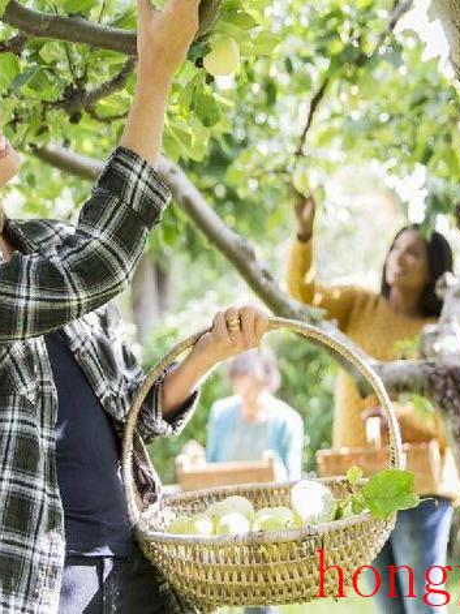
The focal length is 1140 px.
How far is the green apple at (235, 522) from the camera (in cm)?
167.9
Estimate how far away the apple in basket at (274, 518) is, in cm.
165.3
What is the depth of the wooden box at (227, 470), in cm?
370.1
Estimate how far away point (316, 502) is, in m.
1.736
